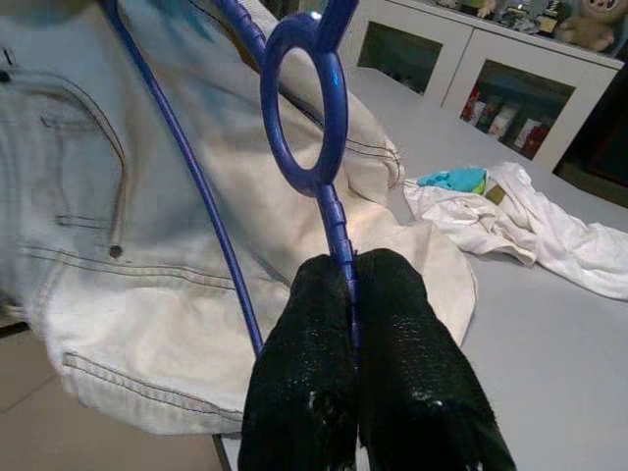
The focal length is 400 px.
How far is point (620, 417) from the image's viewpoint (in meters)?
0.304

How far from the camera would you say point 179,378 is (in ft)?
0.712

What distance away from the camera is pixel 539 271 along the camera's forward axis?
0.457 m

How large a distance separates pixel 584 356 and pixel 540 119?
109.3 cm

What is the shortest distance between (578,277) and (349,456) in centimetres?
49.9

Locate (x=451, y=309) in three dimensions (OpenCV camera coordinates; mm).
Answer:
(123, 67, 347)

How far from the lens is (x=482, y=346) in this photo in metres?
0.330

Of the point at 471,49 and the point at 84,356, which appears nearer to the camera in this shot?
the point at 84,356

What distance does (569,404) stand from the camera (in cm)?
30.2

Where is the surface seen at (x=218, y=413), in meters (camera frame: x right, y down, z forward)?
(-0.051, 0.098, 0.213)

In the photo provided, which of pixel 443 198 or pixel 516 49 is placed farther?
pixel 516 49

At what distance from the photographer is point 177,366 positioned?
22.2 cm

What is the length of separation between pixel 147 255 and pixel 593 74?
125.1cm

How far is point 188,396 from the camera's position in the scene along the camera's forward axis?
21.3 centimetres

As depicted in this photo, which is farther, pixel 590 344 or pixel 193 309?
pixel 590 344

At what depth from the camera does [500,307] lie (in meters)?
0.382

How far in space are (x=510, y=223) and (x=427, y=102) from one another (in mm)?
649
